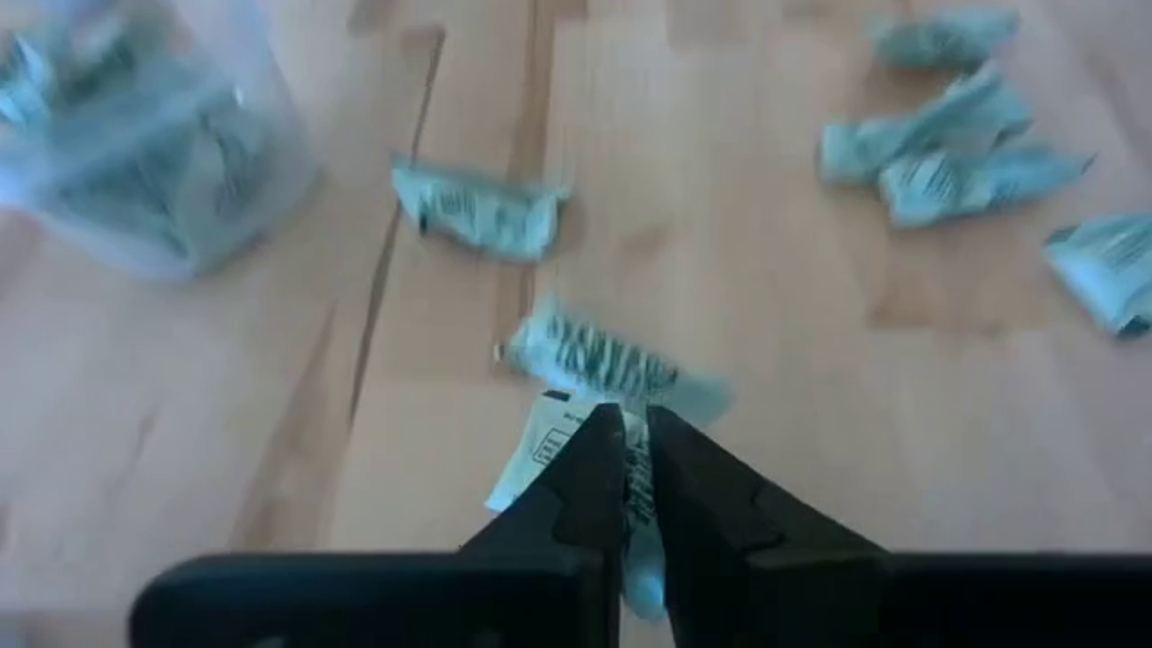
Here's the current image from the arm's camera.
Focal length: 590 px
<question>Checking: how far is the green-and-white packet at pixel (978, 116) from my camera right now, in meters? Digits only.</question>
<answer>0.167</answer>
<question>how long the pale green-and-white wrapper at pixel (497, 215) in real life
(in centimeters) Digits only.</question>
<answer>4.7</answer>
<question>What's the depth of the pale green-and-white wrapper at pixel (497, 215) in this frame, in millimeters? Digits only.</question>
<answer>166</answer>
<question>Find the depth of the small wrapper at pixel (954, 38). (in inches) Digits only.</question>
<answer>7.5</answer>
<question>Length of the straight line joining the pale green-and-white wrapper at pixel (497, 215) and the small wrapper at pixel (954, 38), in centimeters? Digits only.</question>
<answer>16.3</answer>
